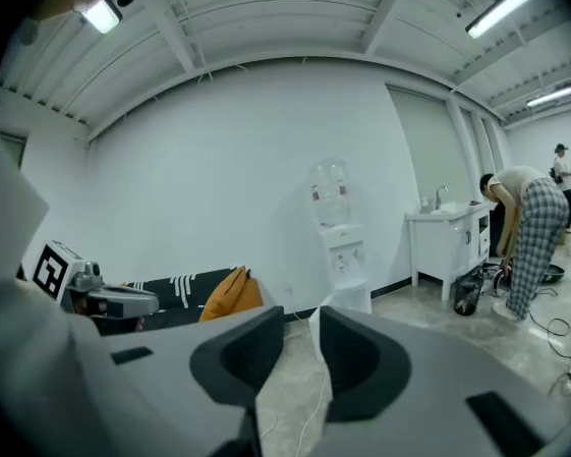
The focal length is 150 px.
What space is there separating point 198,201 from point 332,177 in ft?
3.831

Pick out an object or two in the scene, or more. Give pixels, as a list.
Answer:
- thin white cable [312,414]

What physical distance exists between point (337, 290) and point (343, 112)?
1.645m

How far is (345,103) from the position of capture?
1269 mm

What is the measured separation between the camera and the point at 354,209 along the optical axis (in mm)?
1317

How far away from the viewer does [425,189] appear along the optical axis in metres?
1.386

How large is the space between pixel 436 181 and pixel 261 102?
2241 millimetres

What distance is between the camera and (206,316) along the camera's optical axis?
0.696 m

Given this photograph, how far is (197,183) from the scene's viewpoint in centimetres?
131.8

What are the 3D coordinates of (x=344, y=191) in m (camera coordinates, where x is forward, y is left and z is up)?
(0.988, -0.400, 0.252)

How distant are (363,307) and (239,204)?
1.348 m

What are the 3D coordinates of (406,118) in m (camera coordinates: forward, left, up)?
(1.364, -1.499, 1.412)

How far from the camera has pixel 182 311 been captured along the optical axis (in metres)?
1.194

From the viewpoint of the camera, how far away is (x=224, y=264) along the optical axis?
1354mm

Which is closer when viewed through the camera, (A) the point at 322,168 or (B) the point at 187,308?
(A) the point at 322,168

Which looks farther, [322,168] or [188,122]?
[188,122]

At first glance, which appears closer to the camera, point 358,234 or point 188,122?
point 358,234

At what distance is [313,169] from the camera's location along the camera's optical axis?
104.7cm
